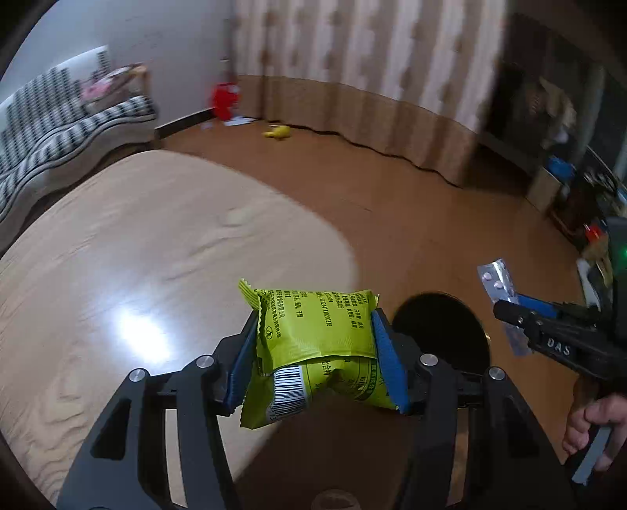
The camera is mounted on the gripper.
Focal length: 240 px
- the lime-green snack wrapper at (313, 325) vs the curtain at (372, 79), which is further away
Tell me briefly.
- The curtain, by depth.
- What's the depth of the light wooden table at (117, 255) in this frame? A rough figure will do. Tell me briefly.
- Close to 8 inches.
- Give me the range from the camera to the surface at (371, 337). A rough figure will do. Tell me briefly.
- That's 4 inches.
